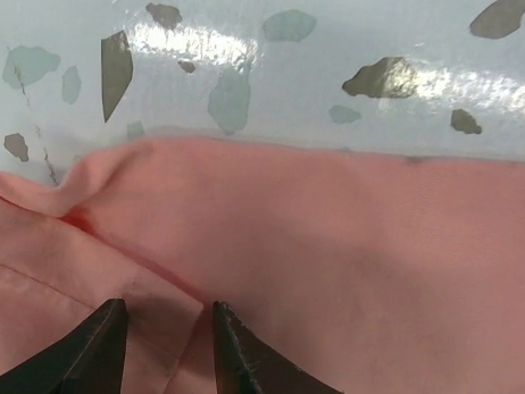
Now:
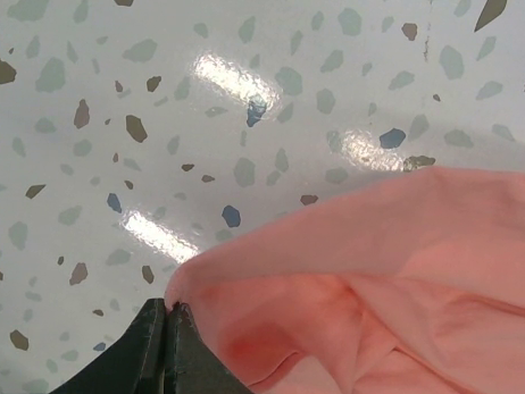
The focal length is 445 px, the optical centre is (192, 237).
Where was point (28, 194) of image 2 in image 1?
out of view
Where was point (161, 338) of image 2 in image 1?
on the gripper
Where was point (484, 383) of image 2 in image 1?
out of view
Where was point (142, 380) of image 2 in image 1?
on the gripper
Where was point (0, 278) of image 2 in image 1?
out of view
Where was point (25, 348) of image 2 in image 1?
out of view
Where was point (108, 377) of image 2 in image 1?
on the gripper
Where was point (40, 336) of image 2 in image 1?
out of view
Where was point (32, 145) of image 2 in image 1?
out of view
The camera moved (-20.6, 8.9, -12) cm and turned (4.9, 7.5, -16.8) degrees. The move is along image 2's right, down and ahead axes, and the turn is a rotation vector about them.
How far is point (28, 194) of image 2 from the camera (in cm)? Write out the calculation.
Same point in image 1: out of view, so can't triangulate
Depth by eye ≈ 34.1 cm
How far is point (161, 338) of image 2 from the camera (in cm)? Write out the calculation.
Same point in image 1: it moves with the camera, so can't triangulate
Depth by eye ≈ 11.1 cm
